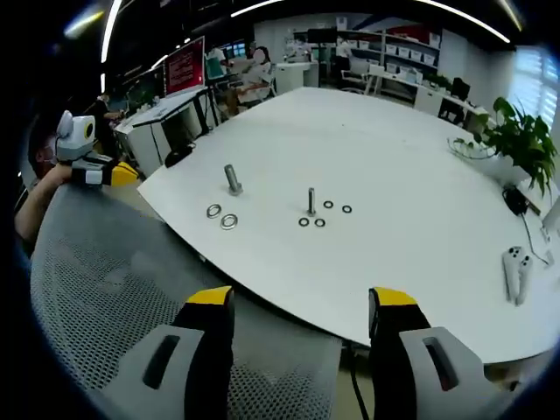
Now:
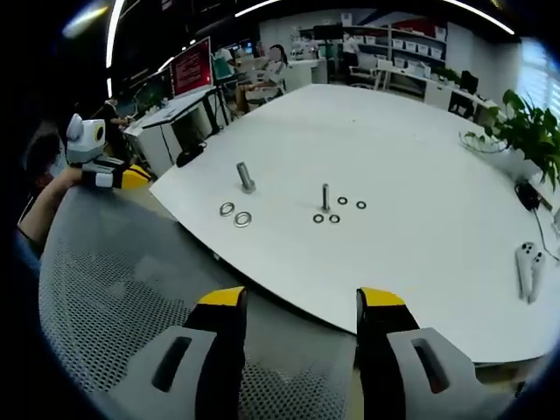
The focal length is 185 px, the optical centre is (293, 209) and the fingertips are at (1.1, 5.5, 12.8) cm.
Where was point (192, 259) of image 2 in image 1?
[179, 260]
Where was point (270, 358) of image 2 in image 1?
[257, 360]
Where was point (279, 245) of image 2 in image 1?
[265, 248]
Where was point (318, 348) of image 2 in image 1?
[304, 351]
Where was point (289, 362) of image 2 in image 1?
[275, 364]
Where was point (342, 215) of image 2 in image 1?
[328, 219]
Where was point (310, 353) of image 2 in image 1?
[296, 355]
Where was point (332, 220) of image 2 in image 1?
[318, 224]
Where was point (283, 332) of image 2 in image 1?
[270, 335]
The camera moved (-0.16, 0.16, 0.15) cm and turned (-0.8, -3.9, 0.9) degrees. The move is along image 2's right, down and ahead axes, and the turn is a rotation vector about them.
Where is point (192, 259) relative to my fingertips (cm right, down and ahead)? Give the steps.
Match in image 1: (179, 260)
Lens distortion: too large to triangulate
Depth by eye ≈ 29.6 cm
Right of the camera ≈ -18.5 cm
Down from the camera ≈ 9.3 cm
Offset = (right, down, depth) - fingertips = (-18.5, 9.3, 29.6) - (1.1, 5.5, 12.8) = (-19.6, 3.8, 16.8) cm
Would the fingertips close on that exact spot? no
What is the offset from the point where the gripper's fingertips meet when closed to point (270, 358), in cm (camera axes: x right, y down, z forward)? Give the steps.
Match in image 1: (257, 360)
Lens distortion: too large to triangulate
Depth by eye ≈ 17.0 cm
Right of the camera ≈ -2.8 cm
Down from the camera ≈ 18.2 cm
Offset = (right, down, depth) - fingertips = (-2.8, 18.2, 17.0) - (1.1, 5.5, 12.8) = (-3.9, 12.7, 4.2) cm
Would the fingertips close on that exact spot? no
